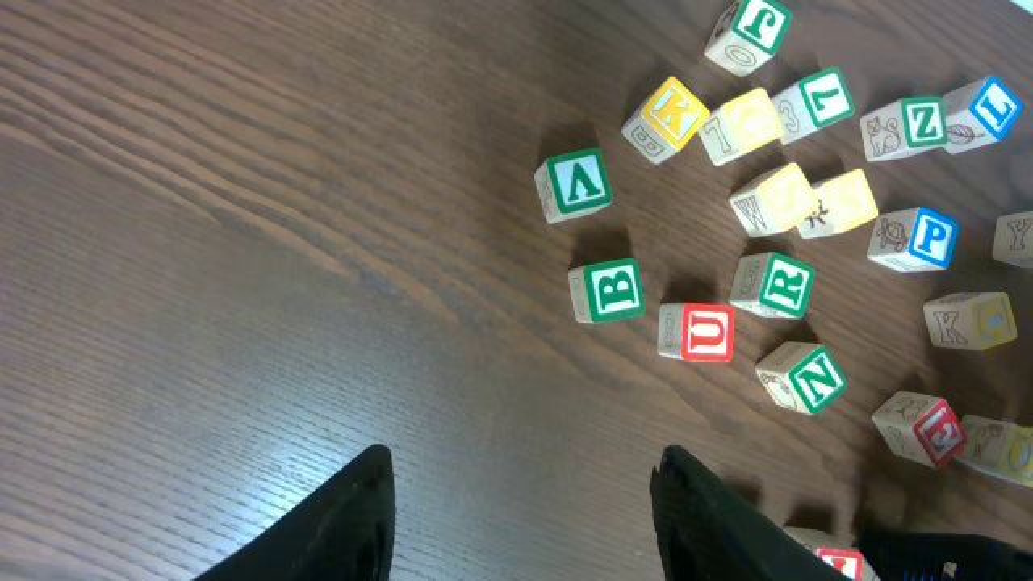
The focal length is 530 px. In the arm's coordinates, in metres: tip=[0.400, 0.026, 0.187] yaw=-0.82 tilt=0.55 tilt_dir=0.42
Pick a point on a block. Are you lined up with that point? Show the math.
Block: at (672, 113)
Spot straight below the gripper: (449, 373)
Gap right in the image ≈ 0.113 m
Gap up in the image ≈ 0.140 m
Image right, in the arm's axes = (cos(yaw), sin(yaw)) = (cos(-0.82), sin(-0.82)) = (0.682, -0.731)
Image up, in the arm's axes = (-sin(yaw), cos(yaw)) = (0.731, 0.682)
Move = gap right * image right + gap up * image up = 0.113 * (0.682, -0.731) + 0.140 * (0.731, 0.682) = (0.179, 0.013) m
Target = tip + move = (0.400, 0.026) + (0.179, 0.013) = (0.579, 0.039) m
Distance to move = sqrt(0.179^2 + 0.013^2) = 0.179 m
Lined up (within 0.02 m)? 0.179 >= 0.02, so no
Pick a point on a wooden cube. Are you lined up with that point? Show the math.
Wooden cube: at (970, 320)
Spot straight below the gripper: (449, 373)
Gap right in the image ≈ 0.306 m
Gap up in the image ≈ 0.032 m
Image right, in the arm's axes = (cos(yaw), sin(yaw)) = (cos(-0.82), sin(-0.82)) = (0.682, -0.731)
Image up, in the arm's axes = (-sin(yaw), cos(yaw)) = (0.731, 0.682)
Move = gap right * image right + gap up * image up = 0.306 * (0.682, -0.731) + 0.032 * (0.731, 0.682) = (0.232, -0.202) m
Target = tip + move = (0.400, 0.026) + (0.232, -0.202) = (0.632, -0.176) m
Distance to move = sqrt(0.232^2 + (-0.202)^2) = 0.308 m
Lined up (within 0.02 m)? 0.308 >= 0.02, so no
